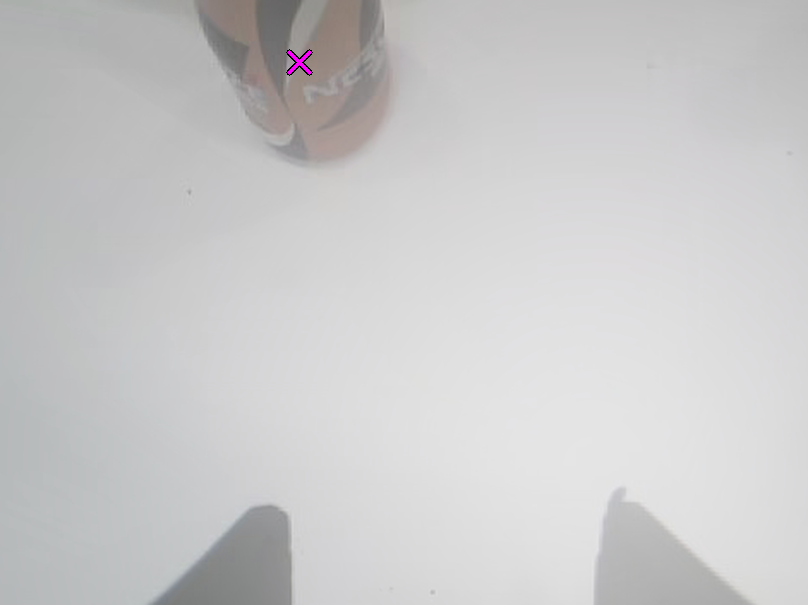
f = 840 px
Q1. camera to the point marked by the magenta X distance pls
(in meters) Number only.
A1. 0.255

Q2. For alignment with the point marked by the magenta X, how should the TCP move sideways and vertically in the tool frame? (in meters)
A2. 0.042 to the left, then 0.060 up

